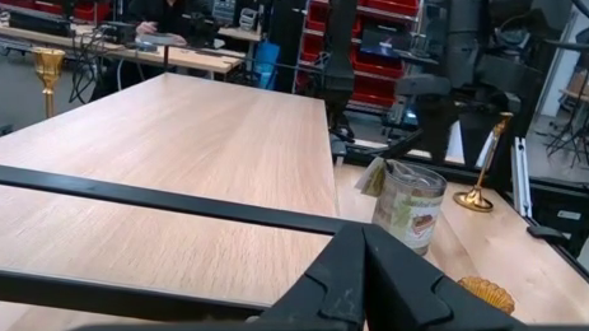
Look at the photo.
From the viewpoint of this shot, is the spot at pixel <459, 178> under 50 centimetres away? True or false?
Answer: False.
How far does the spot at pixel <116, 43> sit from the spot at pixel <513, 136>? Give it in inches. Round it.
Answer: 90 inches.
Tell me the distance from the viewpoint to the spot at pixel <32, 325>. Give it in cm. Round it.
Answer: 19 centimetres.
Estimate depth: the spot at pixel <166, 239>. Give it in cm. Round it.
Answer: 17 centimetres.
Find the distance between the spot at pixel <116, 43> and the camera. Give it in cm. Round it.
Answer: 242 centimetres.
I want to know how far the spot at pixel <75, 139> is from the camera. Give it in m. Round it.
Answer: 0.27 metres.
